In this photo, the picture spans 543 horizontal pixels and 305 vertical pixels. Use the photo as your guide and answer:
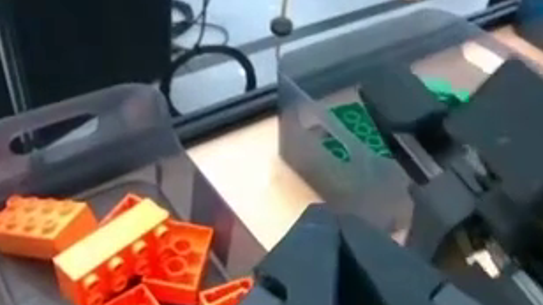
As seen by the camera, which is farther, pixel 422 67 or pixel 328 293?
pixel 422 67

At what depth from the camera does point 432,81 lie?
0.52 m

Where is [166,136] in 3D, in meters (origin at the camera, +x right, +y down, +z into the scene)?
(-0.070, -0.011, 0.385)

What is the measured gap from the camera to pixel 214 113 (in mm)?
463

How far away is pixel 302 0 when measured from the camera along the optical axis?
2.38 metres

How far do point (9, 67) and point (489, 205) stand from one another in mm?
1348

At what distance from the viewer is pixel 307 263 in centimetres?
8.0

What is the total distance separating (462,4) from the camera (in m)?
2.47

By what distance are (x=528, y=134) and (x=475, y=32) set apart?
34.5 cm

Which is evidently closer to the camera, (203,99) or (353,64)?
(353,64)

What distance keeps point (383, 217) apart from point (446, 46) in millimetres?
210

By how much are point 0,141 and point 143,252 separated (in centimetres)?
11.4

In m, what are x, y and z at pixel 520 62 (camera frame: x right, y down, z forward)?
(0.077, -0.028, 0.174)

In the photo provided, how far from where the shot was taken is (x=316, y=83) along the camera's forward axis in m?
0.49

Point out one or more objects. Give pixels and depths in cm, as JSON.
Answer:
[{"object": "orange bin", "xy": [122, 260], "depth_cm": 31.0}]

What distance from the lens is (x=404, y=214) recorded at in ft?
1.25

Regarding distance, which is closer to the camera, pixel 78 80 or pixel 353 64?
pixel 353 64

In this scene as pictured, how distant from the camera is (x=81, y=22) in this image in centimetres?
145.3
